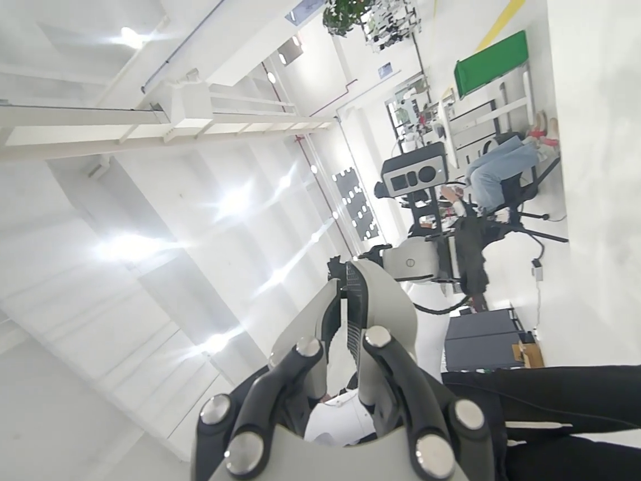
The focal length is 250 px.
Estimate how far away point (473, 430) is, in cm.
6.7
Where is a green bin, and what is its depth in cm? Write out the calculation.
Pixel: (488, 64)
Edges: (483, 49), (498, 76)
Size in the image = √((498 - 483)² + (76 - 49)²) = 31 px
True size ≈ 21.8 cm
Distance from the camera = focal length × true size / size in the image = 250 × 21.8 / 31 = 175.8 cm
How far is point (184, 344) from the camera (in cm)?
451.4
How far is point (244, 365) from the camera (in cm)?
518.5
